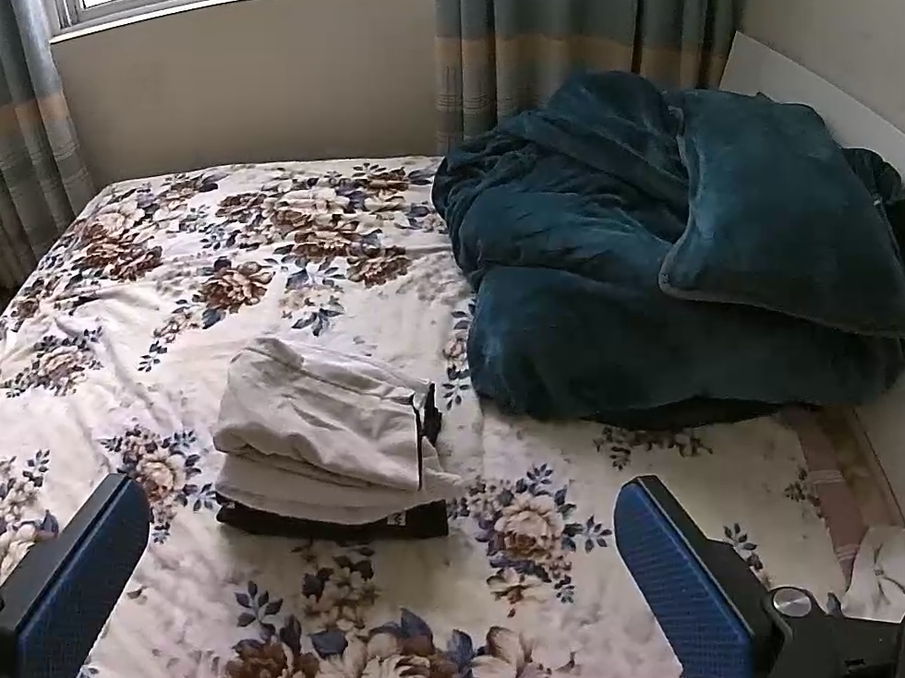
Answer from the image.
From the image, the width of the cream garment near 319,434 is estimated at 29.8 centimetres.
The range from the camera to the dark teal blanket near 669,259 is 73.4 centimetres.
The depth of the cream garment near 319,434 is 68.3 centimetres.
